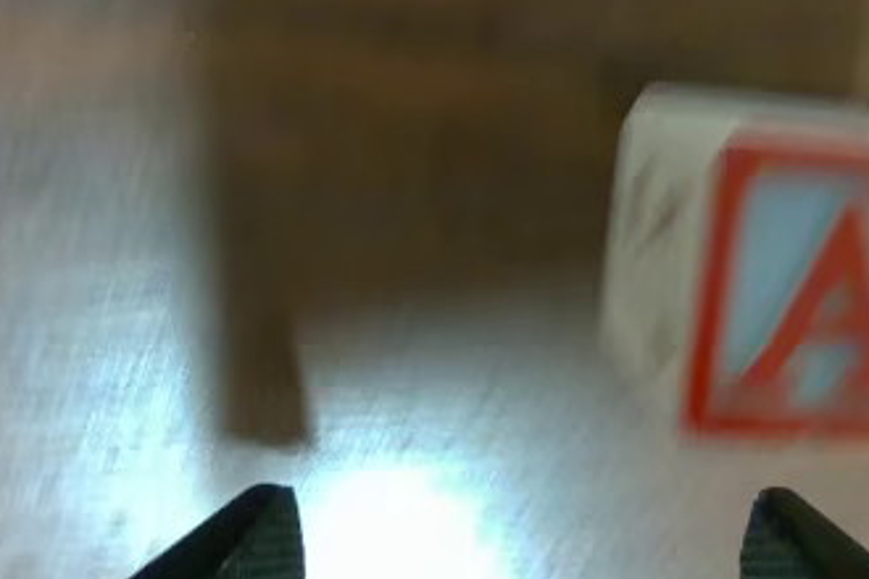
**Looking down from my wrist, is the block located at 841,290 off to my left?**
No.

